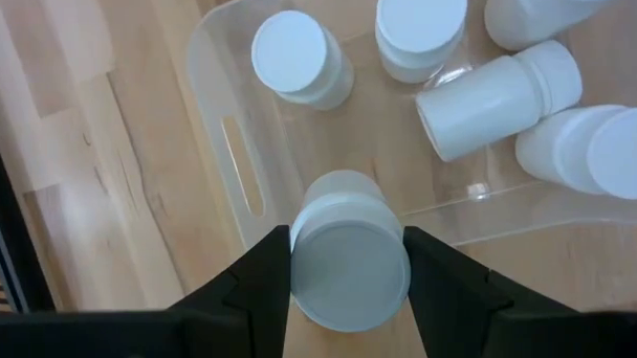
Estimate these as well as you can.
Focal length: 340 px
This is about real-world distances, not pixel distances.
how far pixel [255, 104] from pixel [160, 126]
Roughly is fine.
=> about 8 cm
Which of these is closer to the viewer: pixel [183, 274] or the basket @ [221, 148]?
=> the basket @ [221, 148]
